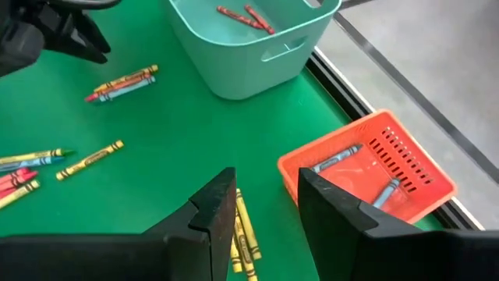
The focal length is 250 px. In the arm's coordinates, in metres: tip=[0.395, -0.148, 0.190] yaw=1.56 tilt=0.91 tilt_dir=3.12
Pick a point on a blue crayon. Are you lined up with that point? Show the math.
Blue crayon: at (351, 151)
Spot straight below the gripper: (255, 246)
Offset right in the image ≈ 0.122 m
Offset up in the image ≈ 0.108 m
Image right, in the arm's axes = (cos(yaw), sin(yaw)) = (cos(1.56), sin(1.56)) = (0.011, 1.000)
Image up, in the arm's axes = (-sin(yaw), cos(yaw)) = (-1.000, 0.011)
Move = offset right × image right + offset up × image up = 0.122 × (0.011, 1.000) + 0.108 × (-1.000, 0.011) = (-0.107, 0.123) m
Goal = tip + move = (0.395, -0.148) + (-0.107, 0.123) = (0.288, -0.025) m
Length of the move = √((-0.107)² + 0.123²) = 0.163 m
Lined up (within 0.02 m)? 0.163 ≥ 0.02, so no
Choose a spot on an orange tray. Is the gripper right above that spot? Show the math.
Orange tray: at (391, 157)
Spot straight below the gripper: (255, 246)
Offset right in the image ≈ 0.167 m
Offset up in the image ≈ 0.099 m
Image right, in the arm's axes = (cos(yaw), sin(yaw)) = (cos(1.56), sin(1.56)) = (0.011, 1.000)
Image up, in the arm's axes = (-sin(yaw), cos(yaw)) = (-1.000, 0.011)
Move = offset right × image right + offset up × image up = 0.167 × (0.011, 1.000) + 0.099 × (-1.000, 0.011) = (-0.097, 0.168) m
Goal = tip + move = (0.395, -0.148) + (-0.097, 0.168) = (0.298, 0.020) m
Length of the move = √((-0.097)² + 0.168²) = 0.194 m
Lined up (within 0.02 m)? 0.194 ≥ 0.02, so no
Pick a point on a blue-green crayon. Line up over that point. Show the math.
Blue-green crayon: at (45, 160)
Spot straight below the gripper: (255, 246)
Offset right in the image ≈ -0.246 m
Offset up in the image ≈ 0.090 m
Image right, in the arm's axes = (cos(yaw), sin(yaw)) = (cos(1.56), sin(1.56)) = (0.011, 1.000)
Image up, in the arm's axes = (-sin(yaw), cos(yaw)) = (-1.000, 0.011)
Move = offset right × image right + offset up × image up = -0.246 × (0.011, 1.000) + 0.090 × (-1.000, 0.011) = (-0.093, -0.245) m
Goal = tip + move = (0.395, -0.148) + (-0.093, -0.245) = (0.302, -0.393) m
Length of the move = √((-0.093)² + (-0.245)²) = 0.262 m
Lined up before moving (within 0.02 m)? 0.262 ≥ 0.02, so no
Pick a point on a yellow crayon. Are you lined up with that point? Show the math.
Yellow crayon: at (117, 145)
Spot straight below the gripper: (255, 246)
Offset right in the image ≈ -0.167 m
Offset up in the image ≈ 0.112 m
Image right, in the arm's axes = (cos(yaw), sin(yaw)) = (cos(1.56), sin(1.56)) = (0.011, 1.000)
Image up, in the arm's axes = (-sin(yaw), cos(yaw)) = (-1.000, 0.011)
Move = offset right × image right + offset up × image up = -0.167 × (0.011, 1.000) + 0.112 × (-1.000, 0.011) = (-0.114, -0.166) m
Goal = tip + move = (0.395, -0.148) + (-0.114, -0.166) = (0.281, -0.314) m
Length of the move = √((-0.114)² + (-0.166)²) = 0.201 m
Lined up (within 0.02 m)? 0.201 ≥ 0.02, so no
